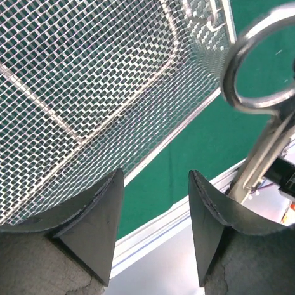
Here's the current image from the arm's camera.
Q: Would the gripper have to move left or right to meet the scissor-handled instrument @ [279, 58]?
A: right
Q: What is the remaining forward travel for the fingers to reach the scissor-handled instrument @ [279, 58] (centimetres)?
A: 30.5
